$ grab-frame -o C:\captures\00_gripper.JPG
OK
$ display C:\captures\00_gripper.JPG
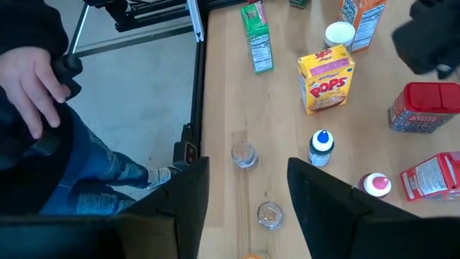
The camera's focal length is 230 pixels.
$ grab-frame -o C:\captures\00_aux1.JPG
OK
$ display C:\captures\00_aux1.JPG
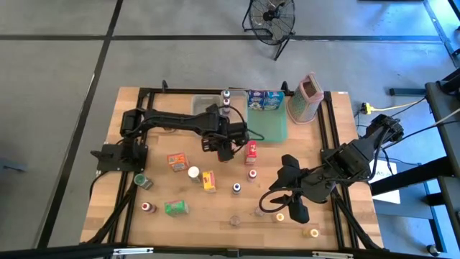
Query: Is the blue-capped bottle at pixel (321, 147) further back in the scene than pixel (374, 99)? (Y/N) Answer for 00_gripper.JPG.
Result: N
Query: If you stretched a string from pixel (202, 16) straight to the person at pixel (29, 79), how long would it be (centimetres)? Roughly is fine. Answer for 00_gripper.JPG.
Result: 43 centimetres
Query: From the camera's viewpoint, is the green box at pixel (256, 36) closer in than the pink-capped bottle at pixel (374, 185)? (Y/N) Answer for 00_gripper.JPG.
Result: N
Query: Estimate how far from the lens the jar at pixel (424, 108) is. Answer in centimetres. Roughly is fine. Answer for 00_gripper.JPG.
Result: 32 centimetres
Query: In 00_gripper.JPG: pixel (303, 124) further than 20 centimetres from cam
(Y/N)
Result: Y
